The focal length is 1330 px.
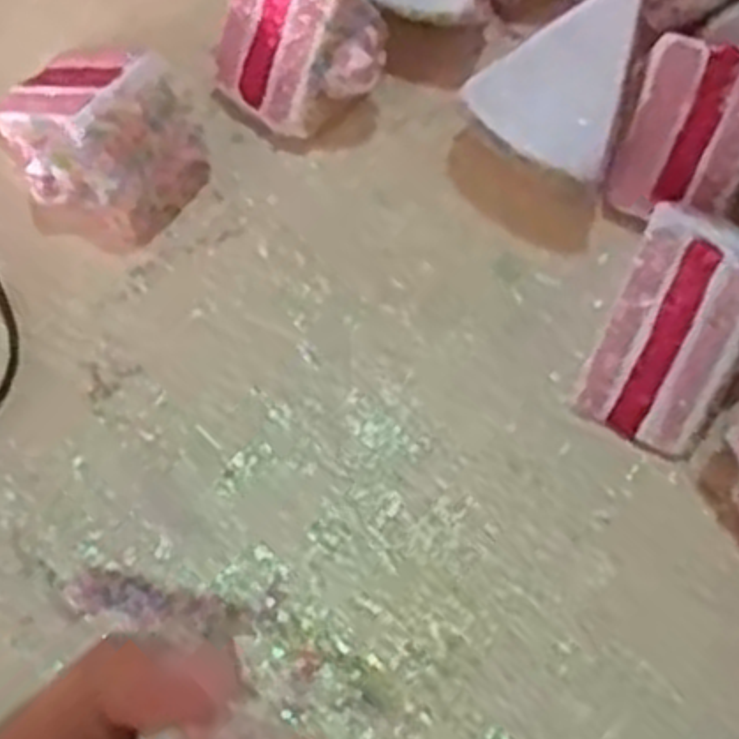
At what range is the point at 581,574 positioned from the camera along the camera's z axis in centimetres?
51.1

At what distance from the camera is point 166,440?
515 millimetres

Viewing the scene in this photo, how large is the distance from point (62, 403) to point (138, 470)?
0.133ft

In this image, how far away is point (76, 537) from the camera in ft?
1.648

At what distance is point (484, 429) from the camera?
1.733 feet

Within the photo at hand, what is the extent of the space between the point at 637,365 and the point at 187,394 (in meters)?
0.174

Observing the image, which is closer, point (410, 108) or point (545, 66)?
point (545, 66)

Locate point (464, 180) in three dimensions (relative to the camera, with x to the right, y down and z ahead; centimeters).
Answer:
(4.1, -8.1, 57.0)

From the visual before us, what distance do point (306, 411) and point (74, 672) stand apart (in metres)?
0.231

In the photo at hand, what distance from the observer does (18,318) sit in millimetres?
528

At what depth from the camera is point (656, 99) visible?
0.512 metres

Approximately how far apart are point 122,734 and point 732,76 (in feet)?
1.108

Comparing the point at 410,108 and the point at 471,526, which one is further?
the point at 410,108

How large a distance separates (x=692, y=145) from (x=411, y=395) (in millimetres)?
146

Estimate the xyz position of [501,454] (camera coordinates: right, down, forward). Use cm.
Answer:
(5.1, 3.2, 52.4)

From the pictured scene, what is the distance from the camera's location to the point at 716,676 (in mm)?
498

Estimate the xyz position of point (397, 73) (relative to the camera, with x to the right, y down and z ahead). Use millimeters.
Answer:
(12, -131, 580)

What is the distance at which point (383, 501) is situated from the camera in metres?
0.510

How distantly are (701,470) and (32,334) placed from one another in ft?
0.878

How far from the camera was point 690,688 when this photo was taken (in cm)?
49.6
